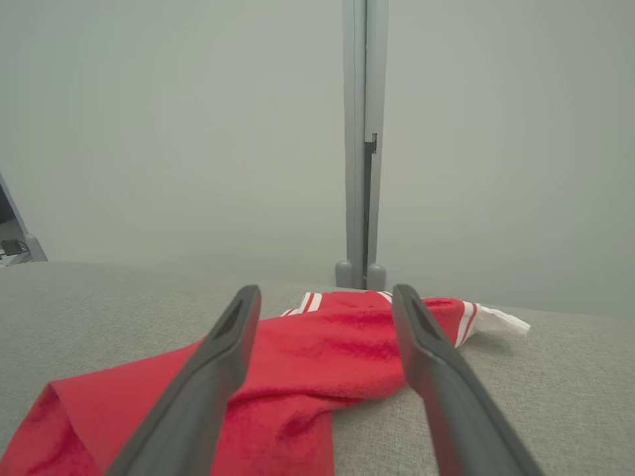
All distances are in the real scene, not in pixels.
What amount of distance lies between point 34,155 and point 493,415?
1.124m

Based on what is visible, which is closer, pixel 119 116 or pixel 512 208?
pixel 512 208

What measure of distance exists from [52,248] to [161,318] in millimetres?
921

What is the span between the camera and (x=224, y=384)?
0.074 metres

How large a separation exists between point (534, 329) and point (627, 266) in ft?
1.391

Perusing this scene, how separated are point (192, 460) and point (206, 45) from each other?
71.1 cm

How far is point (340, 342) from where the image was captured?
227mm

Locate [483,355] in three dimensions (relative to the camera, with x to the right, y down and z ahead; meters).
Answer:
(0.144, 0.102, 0.276)

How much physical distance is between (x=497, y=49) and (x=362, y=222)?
359 millimetres

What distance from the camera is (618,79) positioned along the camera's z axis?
470 millimetres

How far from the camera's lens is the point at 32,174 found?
879 mm

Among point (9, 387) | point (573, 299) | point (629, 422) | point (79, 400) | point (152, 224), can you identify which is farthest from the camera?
point (152, 224)

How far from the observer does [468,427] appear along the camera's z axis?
5.8cm

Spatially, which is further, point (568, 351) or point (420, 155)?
point (420, 155)

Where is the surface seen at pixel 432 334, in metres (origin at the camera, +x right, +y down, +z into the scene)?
(0.029, 0.025, 0.082)

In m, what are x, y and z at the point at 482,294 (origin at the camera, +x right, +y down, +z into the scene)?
(0.341, 0.117, 0.665)

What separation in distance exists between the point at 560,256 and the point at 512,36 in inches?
15.03

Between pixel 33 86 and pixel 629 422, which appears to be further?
pixel 33 86

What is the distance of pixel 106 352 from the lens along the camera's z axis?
0.290 meters

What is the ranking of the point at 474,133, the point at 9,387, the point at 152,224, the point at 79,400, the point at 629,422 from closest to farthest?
1. the point at 79,400
2. the point at 629,422
3. the point at 9,387
4. the point at 474,133
5. the point at 152,224

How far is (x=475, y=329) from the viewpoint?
11.86 inches

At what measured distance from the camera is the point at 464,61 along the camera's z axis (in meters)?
0.521

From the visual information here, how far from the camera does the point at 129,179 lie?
2.615 ft
